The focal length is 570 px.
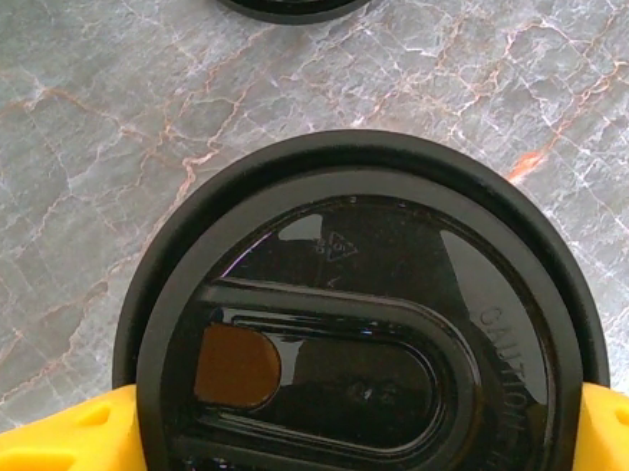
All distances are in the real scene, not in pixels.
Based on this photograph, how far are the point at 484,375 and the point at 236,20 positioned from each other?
0.181 m

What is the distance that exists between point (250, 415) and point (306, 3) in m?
0.148

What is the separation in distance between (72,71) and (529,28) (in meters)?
0.182

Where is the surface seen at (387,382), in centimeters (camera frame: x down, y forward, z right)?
(2.4, 9.3, 1.2)

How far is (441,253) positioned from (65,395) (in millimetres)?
178

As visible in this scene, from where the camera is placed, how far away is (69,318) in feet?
0.719

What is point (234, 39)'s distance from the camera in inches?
8.77

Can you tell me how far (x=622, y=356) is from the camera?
8.12 inches

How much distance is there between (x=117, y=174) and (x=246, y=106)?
5.6 cm

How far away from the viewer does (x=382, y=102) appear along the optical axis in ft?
0.714

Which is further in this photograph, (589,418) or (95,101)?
(95,101)

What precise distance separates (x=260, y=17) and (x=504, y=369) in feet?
0.515

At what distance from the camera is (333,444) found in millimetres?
93

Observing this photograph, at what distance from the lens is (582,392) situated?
0.287ft

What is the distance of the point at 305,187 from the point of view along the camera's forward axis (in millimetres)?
93

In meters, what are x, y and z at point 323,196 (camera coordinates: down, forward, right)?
(-0.006, 0.092, 0.002)

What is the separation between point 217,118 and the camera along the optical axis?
0.725 feet

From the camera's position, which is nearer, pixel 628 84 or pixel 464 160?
pixel 464 160

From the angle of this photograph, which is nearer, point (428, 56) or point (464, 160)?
point (464, 160)

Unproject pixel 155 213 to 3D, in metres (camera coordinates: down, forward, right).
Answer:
(-0.009, 0.220, -0.060)

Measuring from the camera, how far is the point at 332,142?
0.099 metres
